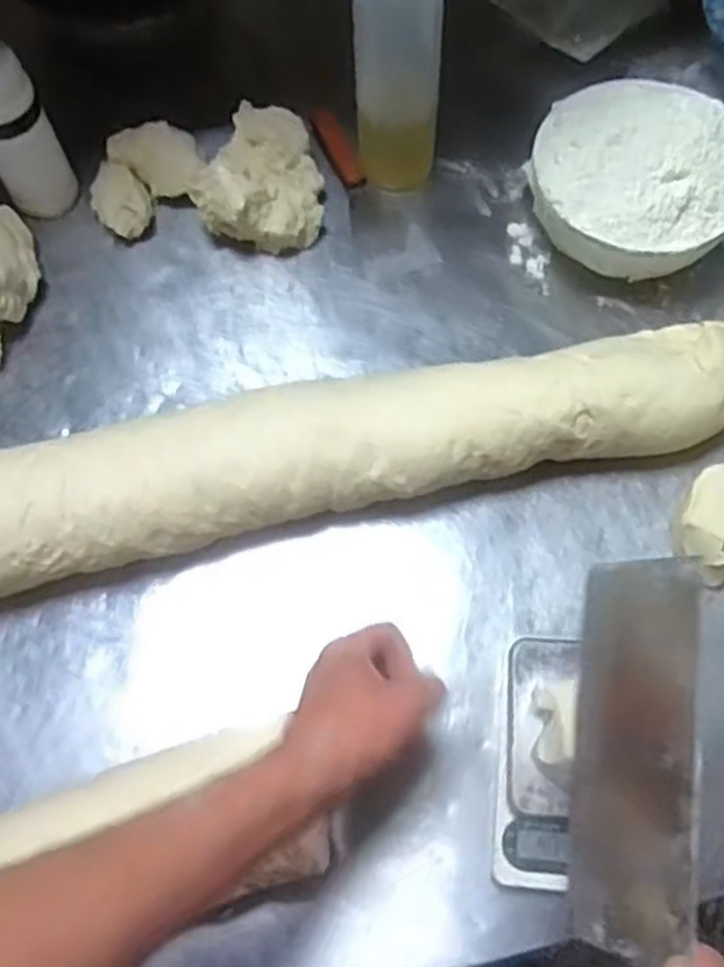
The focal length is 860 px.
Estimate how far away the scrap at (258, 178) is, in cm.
79.5
